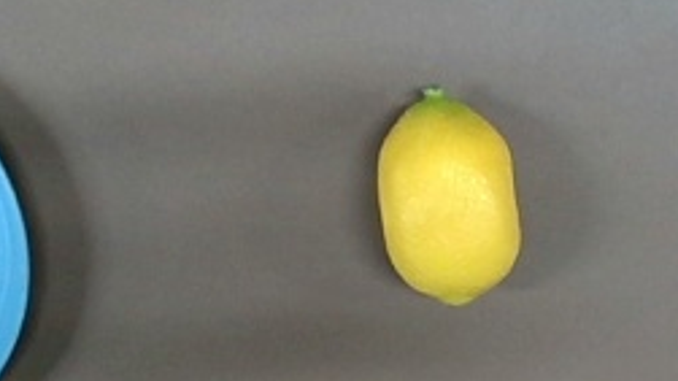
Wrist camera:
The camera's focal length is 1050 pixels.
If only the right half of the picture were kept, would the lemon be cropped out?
No
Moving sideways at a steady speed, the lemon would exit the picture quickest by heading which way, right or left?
Right
